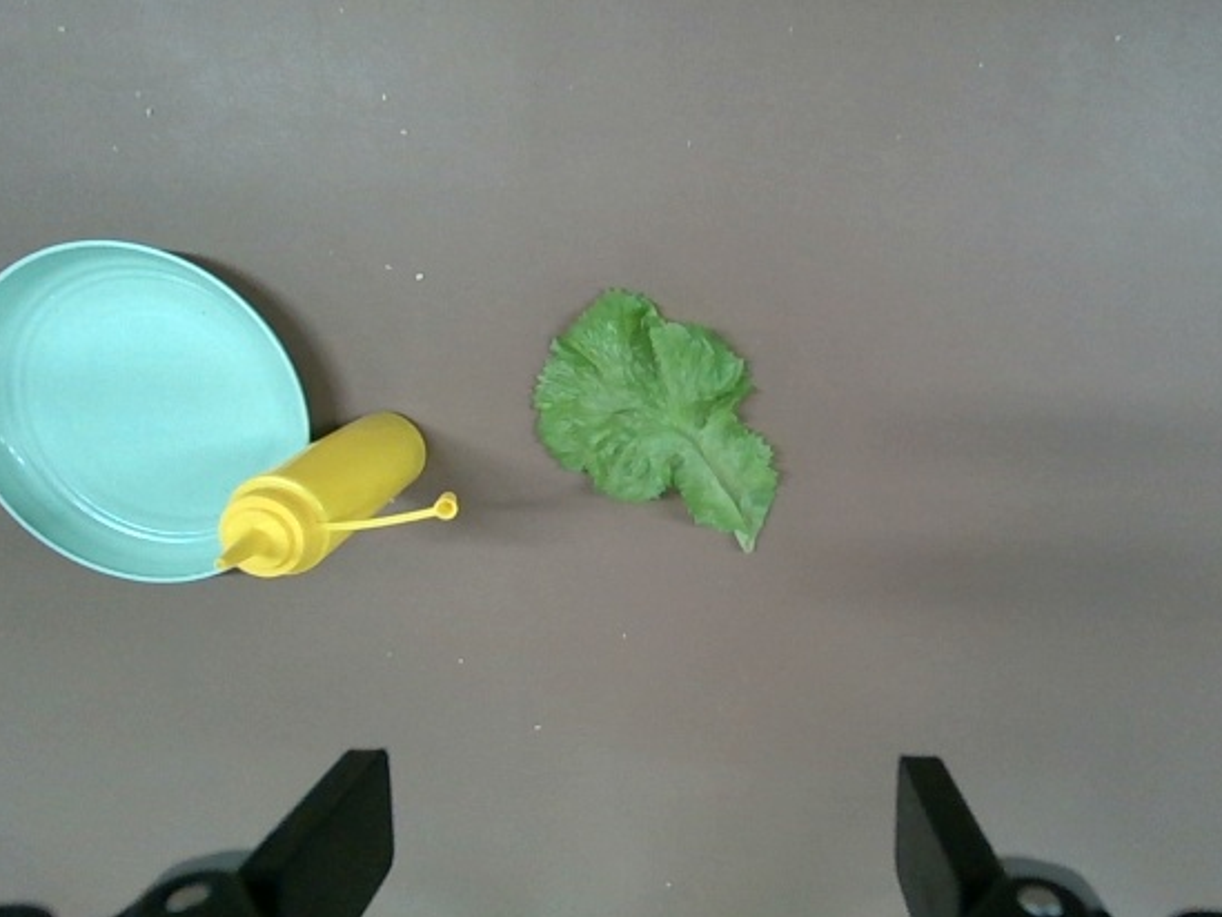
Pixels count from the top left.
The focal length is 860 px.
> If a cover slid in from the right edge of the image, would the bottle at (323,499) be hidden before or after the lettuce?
After.
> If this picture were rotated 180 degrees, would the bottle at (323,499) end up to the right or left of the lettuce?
Right.
